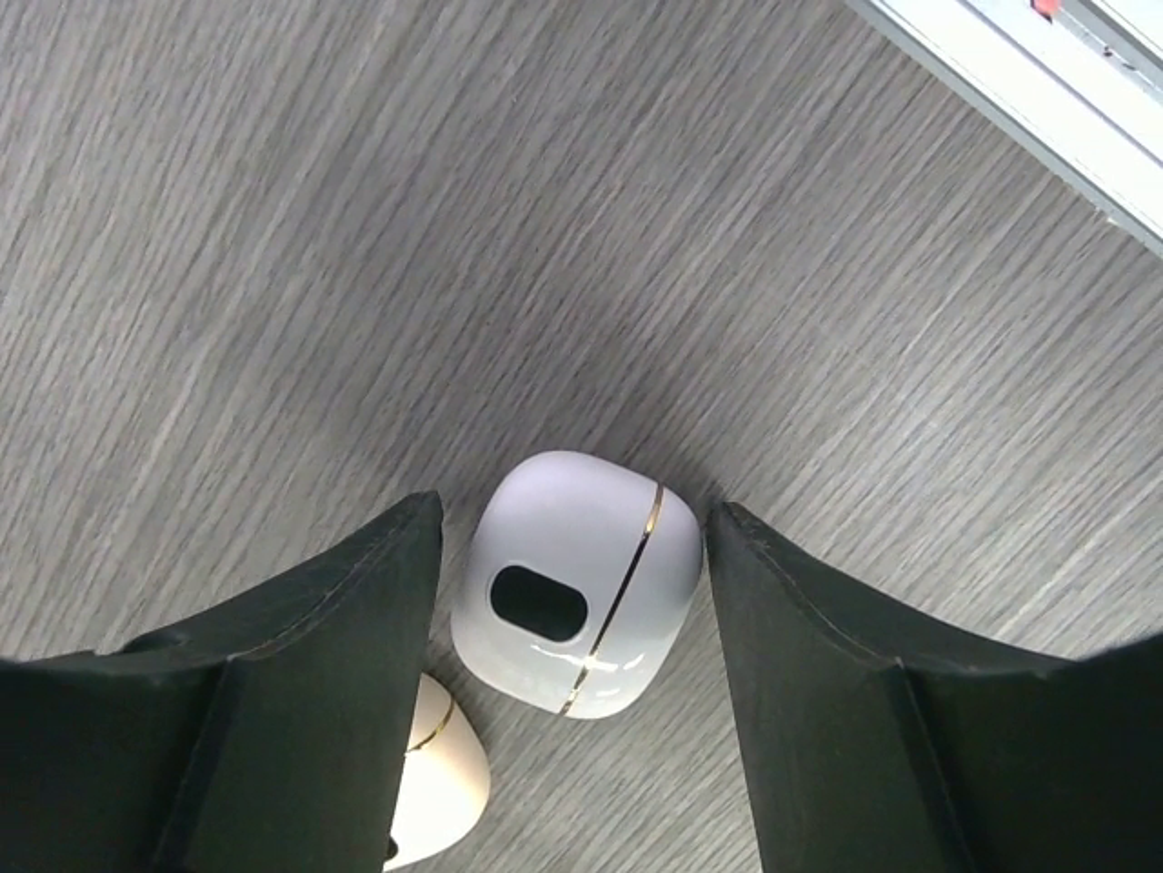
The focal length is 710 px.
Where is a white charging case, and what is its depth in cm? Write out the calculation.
Pixel: (571, 608)
Endpoints: (529, 703), (623, 468)
Size in the image = sqrt((623 - 529)^2 + (703 - 468)^2) = 253 px
Real size ≈ 5.1 cm
Distance = focal length * real size / size in the image = 710 * 5.1 / 253 = 14.3 cm
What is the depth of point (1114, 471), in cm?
14.2
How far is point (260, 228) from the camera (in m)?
0.145
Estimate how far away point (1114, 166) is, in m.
0.133
